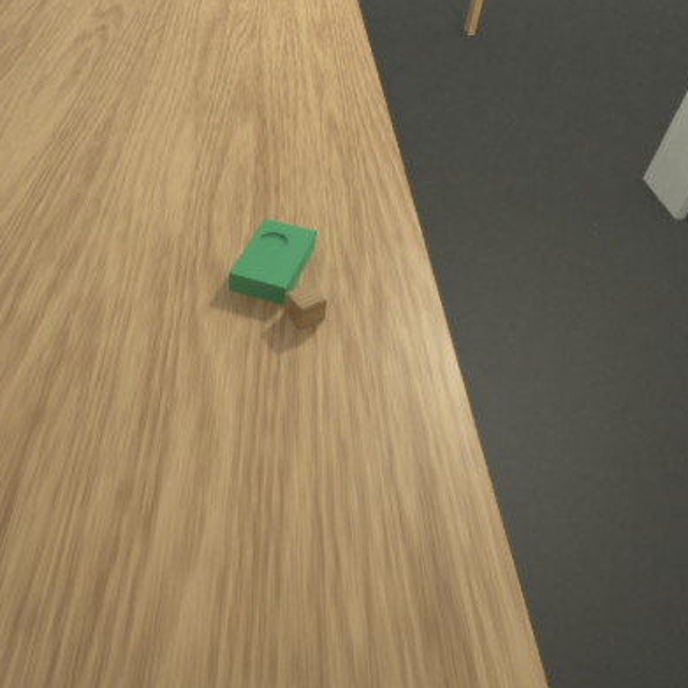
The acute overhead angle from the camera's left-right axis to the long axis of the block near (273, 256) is 75°.
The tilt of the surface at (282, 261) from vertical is 90°.
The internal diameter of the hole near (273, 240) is 1 in.
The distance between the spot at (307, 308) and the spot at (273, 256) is 3 in.
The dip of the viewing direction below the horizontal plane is 45°.
